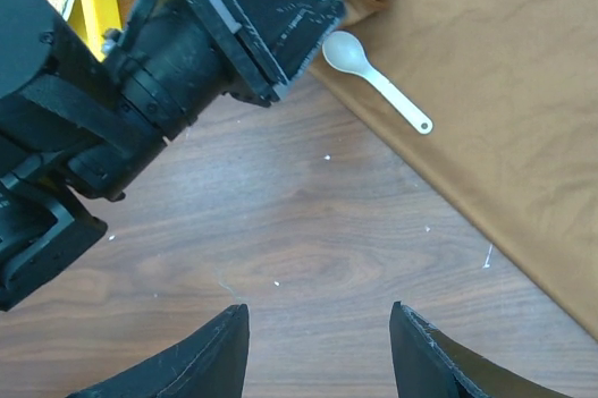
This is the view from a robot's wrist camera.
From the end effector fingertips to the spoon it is 35 centimetres.
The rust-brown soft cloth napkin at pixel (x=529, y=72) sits 36 centimetres from the gripper's fingertips.
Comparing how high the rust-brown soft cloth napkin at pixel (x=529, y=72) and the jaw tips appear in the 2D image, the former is higher.
